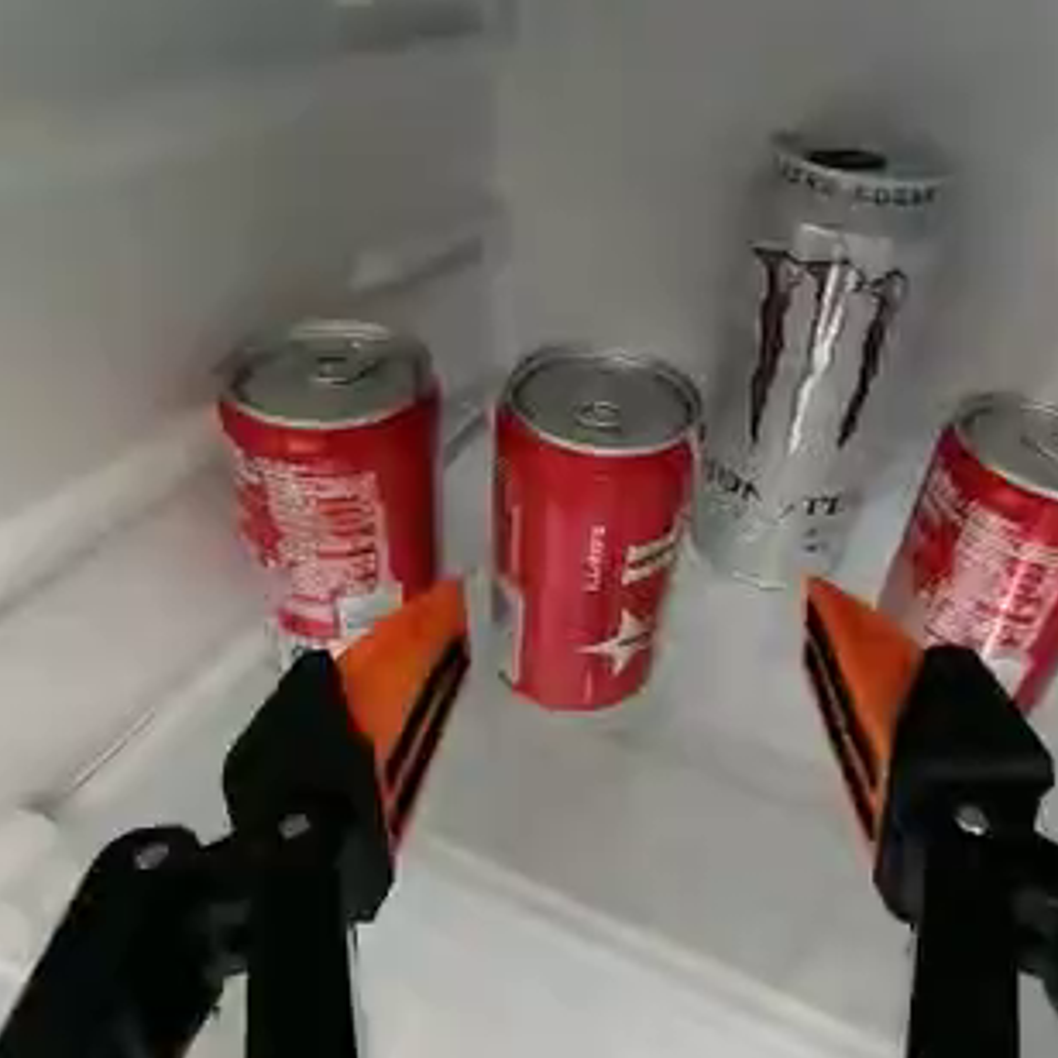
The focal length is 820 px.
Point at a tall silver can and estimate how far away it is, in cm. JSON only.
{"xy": [843, 249], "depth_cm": 24.0}
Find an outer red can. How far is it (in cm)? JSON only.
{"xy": [331, 403], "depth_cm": 20.9}
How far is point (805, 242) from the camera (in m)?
0.24
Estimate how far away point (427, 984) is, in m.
0.36
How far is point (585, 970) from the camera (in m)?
0.36
